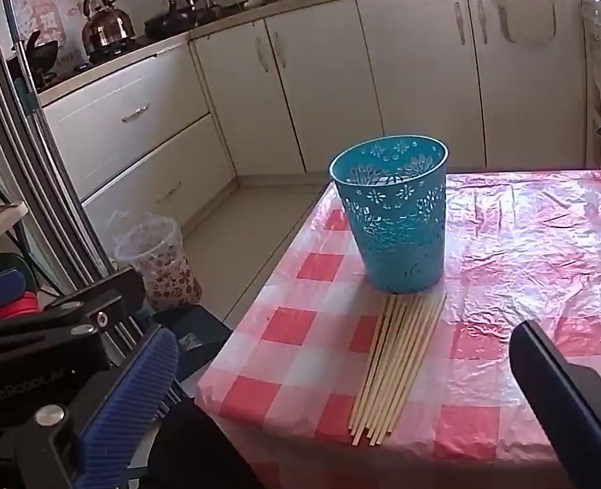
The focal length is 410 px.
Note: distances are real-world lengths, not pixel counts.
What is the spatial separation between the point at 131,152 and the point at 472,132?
121.3 cm

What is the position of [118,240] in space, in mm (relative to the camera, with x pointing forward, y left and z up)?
(1227, 590, 5)

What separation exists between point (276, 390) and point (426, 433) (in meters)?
0.160

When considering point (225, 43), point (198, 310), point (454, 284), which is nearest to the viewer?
point (454, 284)

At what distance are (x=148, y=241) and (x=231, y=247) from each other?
36.6 cm

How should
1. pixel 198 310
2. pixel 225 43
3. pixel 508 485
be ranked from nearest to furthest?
pixel 508 485 → pixel 198 310 → pixel 225 43

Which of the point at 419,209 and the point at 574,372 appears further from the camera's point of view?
the point at 419,209

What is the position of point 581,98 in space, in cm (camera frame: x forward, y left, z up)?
(102.1, -89.5, 46.1)

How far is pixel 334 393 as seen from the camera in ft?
1.276

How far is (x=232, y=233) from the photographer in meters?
1.619

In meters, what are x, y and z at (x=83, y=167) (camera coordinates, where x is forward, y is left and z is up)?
(1.189, 0.719, 0.237)

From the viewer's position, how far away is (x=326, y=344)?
0.448 m

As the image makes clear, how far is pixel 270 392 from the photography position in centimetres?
40.8

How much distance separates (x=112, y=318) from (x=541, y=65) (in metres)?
1.341

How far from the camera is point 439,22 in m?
1.101

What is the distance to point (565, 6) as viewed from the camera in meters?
0.873

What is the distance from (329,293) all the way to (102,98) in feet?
3.741

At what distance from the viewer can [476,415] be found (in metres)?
0.317

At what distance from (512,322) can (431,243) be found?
0.129 meters

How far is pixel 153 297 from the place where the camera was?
3.927 ft

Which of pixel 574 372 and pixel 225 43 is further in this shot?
pixel 225 43

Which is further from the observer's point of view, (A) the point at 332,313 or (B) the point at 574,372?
(A) the point at 332,313

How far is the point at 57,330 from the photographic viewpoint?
0.357ft
